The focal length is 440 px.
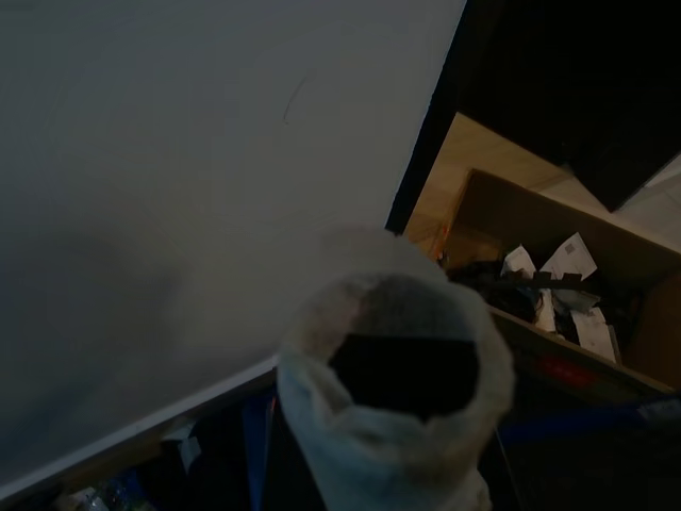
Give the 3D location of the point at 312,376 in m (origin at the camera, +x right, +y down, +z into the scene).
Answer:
(-0.006, 0.024, 0.087)

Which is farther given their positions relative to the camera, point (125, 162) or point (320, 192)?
point (320, 192)

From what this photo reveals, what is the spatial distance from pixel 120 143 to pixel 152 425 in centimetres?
50.3

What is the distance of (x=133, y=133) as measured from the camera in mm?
224

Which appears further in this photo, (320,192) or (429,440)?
(320,192)

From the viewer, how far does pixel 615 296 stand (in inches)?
33.34

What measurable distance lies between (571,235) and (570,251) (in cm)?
3.2

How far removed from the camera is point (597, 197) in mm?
1028

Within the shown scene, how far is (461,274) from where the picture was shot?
842mm

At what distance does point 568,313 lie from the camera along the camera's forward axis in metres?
0.810

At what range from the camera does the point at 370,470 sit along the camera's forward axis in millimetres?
82

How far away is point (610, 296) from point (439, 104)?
2.297ft

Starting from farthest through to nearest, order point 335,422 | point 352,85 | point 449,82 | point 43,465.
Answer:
point 43,465 > point 449,82 > point 352,85 > point 335,422

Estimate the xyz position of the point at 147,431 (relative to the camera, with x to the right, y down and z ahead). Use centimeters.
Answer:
(-27.8, 24.9, 61.1)

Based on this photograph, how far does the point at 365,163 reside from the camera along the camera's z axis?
0.358 metres

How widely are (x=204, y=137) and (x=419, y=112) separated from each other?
17.0 cm

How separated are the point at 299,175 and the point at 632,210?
993 millimetres

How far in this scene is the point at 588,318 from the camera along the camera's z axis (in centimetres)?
79.5

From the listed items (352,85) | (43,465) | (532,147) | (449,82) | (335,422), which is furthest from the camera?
(532,147)

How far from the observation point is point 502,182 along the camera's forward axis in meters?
0.824

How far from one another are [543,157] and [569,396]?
0.583m

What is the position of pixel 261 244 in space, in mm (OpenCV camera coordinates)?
(-71, -9, 373)

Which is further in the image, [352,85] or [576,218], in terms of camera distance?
[576,218]
